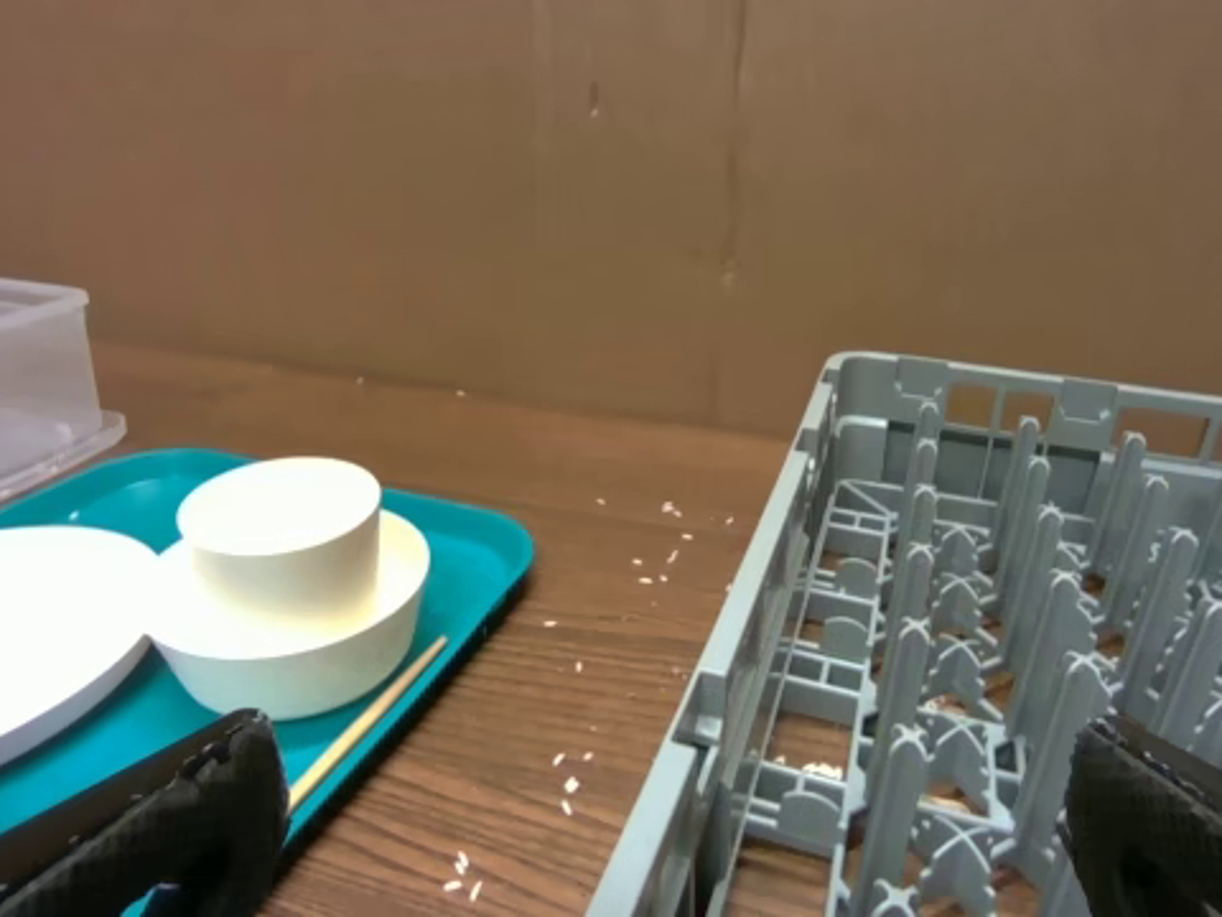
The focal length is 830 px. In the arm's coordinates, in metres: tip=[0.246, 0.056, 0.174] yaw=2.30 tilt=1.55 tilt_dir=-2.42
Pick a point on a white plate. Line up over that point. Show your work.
White plate: pixel (3, 610)
Going straight down, the gripper lands: below the image
Error right in the image ≈ -0.315 m
Error up in the image ≈ 0.251 m
Image right, in the arm's axes = (cos(yaw), sin(yaw)) = (cos(2.30), sin(2.30)) = (-0.666, 0.746)
Image up, in the arm's axes = (-sin(yaw), cos(yaw)) = (-0.746, -0.666)
Move = error right × image right + error up × image up = -0.315 × (-0.666, 0.746) + 0.251 × (-0.746, -0.666) = (0.023, -0.402) m
Goal = tip + move = (0.246, 0.056) + (0.023, -0.402) = (0.269, -0.346) m
Distance to move = √(0.023² + (-0.402)²) = 0.403 m
Lined up to begin with (within 0.02 m)? 0.403 ≥ 0.02, so no
